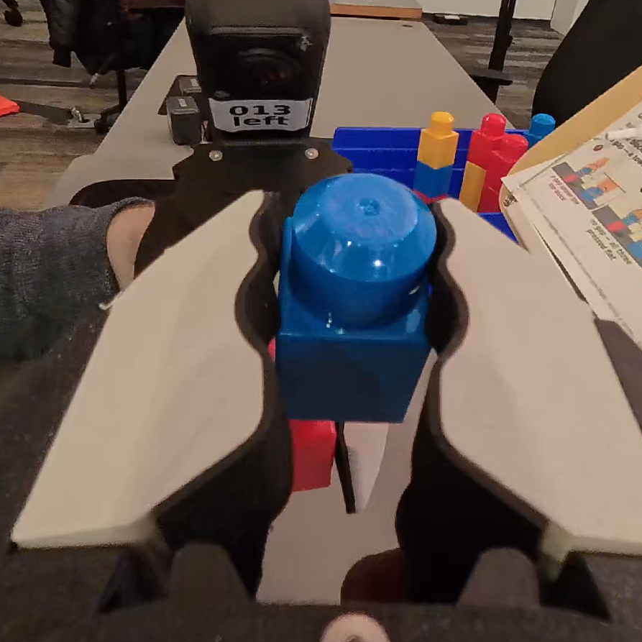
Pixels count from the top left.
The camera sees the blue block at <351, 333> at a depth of 11.5 cm.
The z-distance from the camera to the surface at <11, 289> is 39.8 cm.
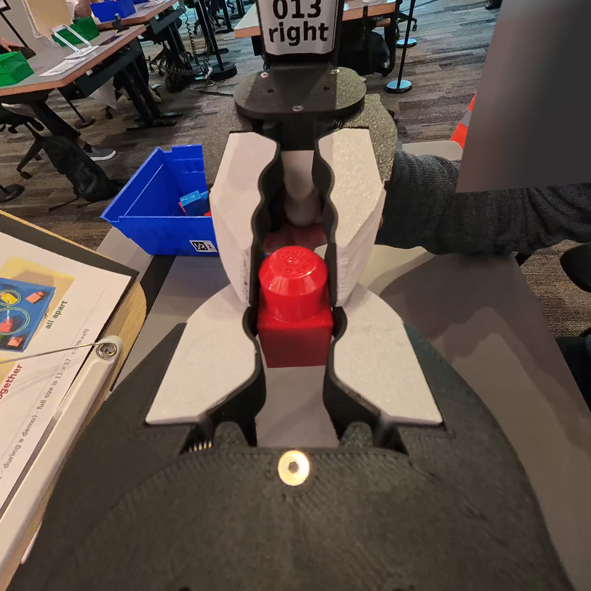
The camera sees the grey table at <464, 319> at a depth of 33.2 cm.
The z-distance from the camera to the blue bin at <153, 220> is 38.4 cm.
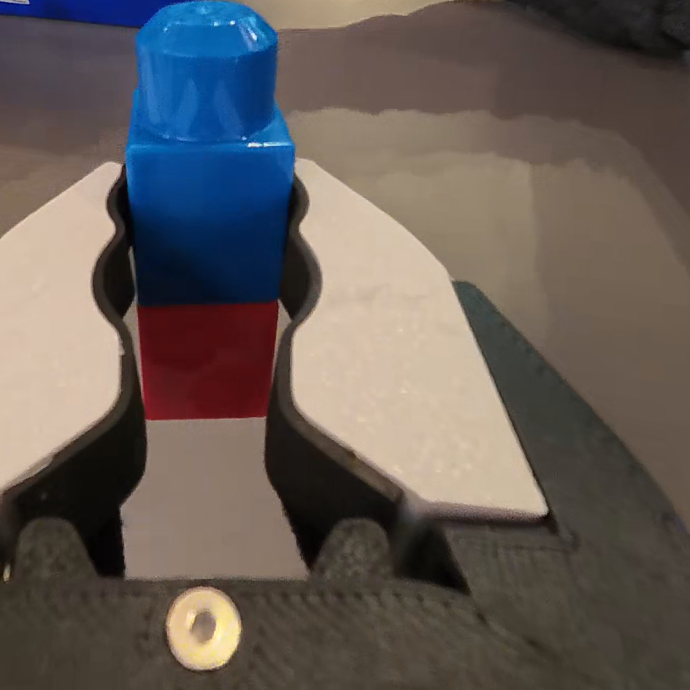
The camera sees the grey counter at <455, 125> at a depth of 38.5 cm.
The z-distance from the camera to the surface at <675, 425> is 35.0 cm.
